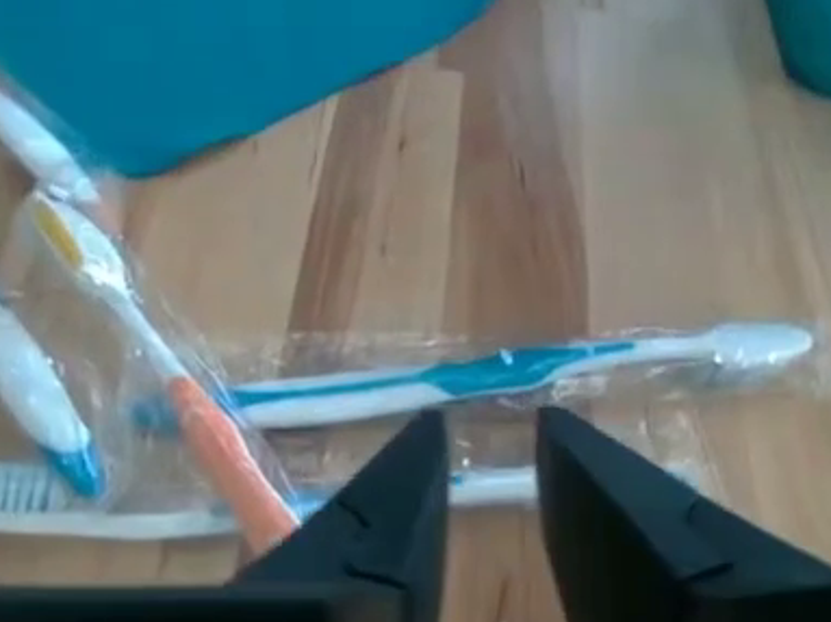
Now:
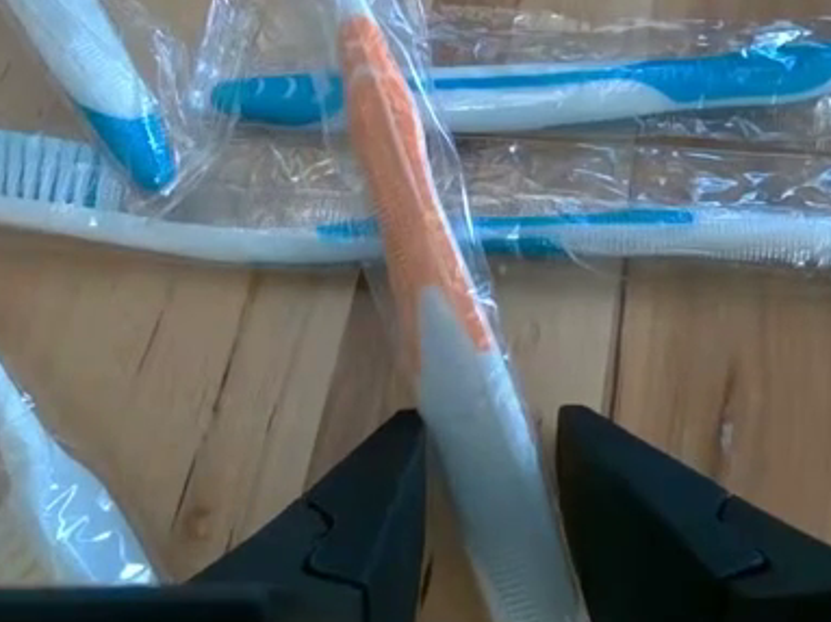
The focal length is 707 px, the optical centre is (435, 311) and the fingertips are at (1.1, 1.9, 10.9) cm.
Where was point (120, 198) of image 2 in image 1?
[65, 502]
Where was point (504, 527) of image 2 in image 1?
out of view
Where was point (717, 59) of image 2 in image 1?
[476, 366]
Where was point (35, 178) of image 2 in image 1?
[3, 496]
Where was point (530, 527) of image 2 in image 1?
out of view
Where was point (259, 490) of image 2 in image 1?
out of view
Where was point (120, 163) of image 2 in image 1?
[69, 484]
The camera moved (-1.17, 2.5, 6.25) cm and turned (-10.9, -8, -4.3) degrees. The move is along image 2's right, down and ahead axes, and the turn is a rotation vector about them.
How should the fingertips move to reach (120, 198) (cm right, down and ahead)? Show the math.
In image 1: (65, 502)
Lens distortion: small
Without the rotation = (65, 502) rotated by (10.9, 8, 4.3) degrees = (184, 334)
Shift in y = 334 - 198 = 136 px
Pixels from centre = 334 - 311 = 23 px
Depth = (focal length * move down - pixels from centre * move ahead) / shift = (707 * 2.5 - 23 * 6.25) / 136 = (1767.5 - 143.75) / 136 = 1623.75 / 136 = 11.9 cm
Right of the camera = (x - centre x) * depth / focal length = (120 - 435) * 11.9 / 707 = -5.3 cm
Down from the camera = (y - centre y) * depth / focal length = (198 - 311) * 11.9 / 707 = -1.9 cm
Offset = (right, down, depth) - fingertips = (-5.3, -1.9, 11.9) - (1.1, 1.9, 10.9) = (-6.4, -3.8, 1.0) cm
Between the fingers? no
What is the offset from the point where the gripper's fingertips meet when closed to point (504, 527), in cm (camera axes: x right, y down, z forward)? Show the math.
In image 1: out of view, so can't triangulate
Depth by eye ~ 9.9 cm
Right of the camera = (x - centre x) * depth / focal length = (504 - 435) * 9.9 / 707 = 1.0 cm
Down from the camera = (y - centre y) * depth / focal length = (527 - 311) * 9.9 / 707 = 3.0 cm
Offset = (right, down, depth) - fingertips = (1.0, 3.0, 9.9) - (1.1, 1.9, 10.9) = (-0.1, 1.1, -1.0) cm
Between the fingers? yes
